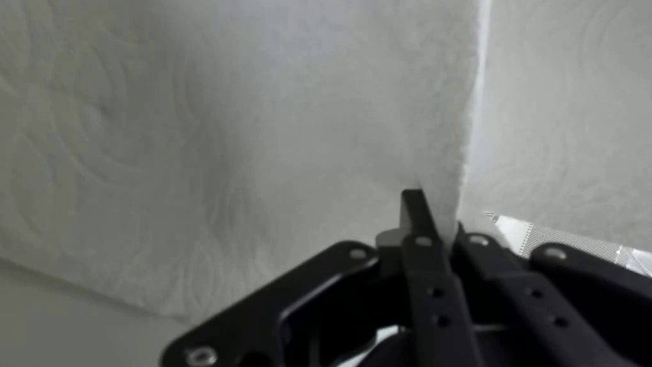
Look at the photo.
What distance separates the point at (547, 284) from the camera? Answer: 10.0cm, roughly.
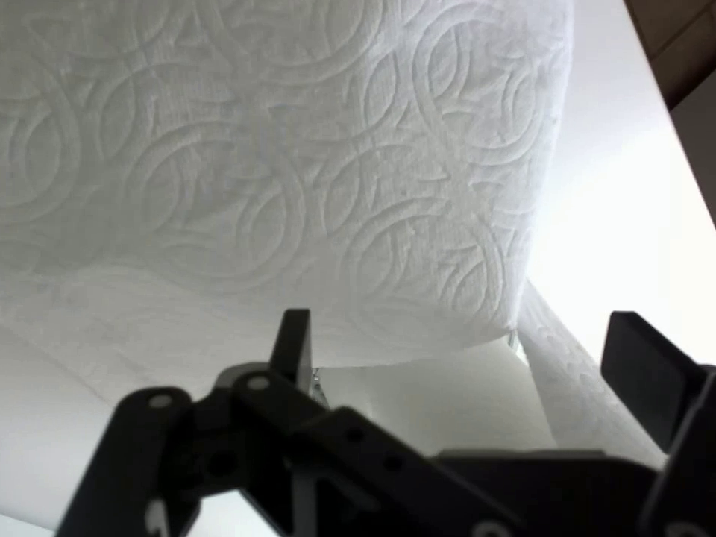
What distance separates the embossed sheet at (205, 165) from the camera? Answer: 18.0cm, roughly.
